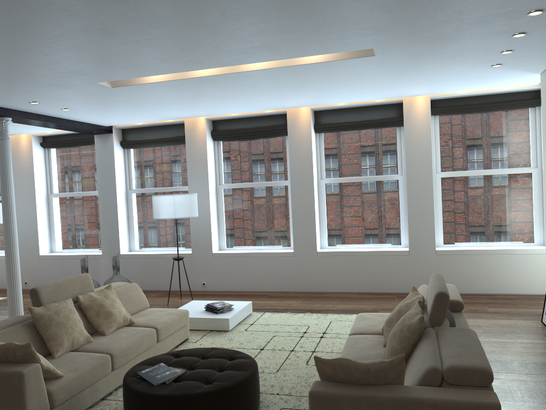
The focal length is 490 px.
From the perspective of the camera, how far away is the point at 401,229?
797 cm

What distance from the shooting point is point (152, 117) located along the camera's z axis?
8015 mm

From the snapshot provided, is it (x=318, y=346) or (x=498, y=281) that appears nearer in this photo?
(x=318, y=346)

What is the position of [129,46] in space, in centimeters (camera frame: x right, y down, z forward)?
(-122, -134, 417)

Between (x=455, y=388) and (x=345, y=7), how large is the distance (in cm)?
259

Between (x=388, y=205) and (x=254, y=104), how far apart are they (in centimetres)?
272

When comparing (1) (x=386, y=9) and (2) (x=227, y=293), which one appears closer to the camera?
(1) (x=386, y=9)

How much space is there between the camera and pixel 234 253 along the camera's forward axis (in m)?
8.42

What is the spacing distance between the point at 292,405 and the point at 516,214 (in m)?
5.28

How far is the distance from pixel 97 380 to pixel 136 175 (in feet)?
18.8

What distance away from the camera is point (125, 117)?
26.0ft

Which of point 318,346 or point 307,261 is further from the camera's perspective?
point 307,261

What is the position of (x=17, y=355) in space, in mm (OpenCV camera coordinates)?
(-1785, 1049, 3420)

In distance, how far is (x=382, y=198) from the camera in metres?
8.04

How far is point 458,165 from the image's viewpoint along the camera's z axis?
25.4 ft

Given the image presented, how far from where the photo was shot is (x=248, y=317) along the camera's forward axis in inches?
261

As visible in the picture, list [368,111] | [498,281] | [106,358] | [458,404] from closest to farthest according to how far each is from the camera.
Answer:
[458,404], [106,358], [498,281], [368,111]

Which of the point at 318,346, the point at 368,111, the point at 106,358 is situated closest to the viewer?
the point at 106,358

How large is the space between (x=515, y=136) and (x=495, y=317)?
2.94m

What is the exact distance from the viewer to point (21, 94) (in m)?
5.79

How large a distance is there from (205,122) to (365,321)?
4.89 metres

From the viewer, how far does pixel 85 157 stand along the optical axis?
31.4ft

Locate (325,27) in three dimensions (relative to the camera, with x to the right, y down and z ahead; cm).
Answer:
(42, -142, 393)
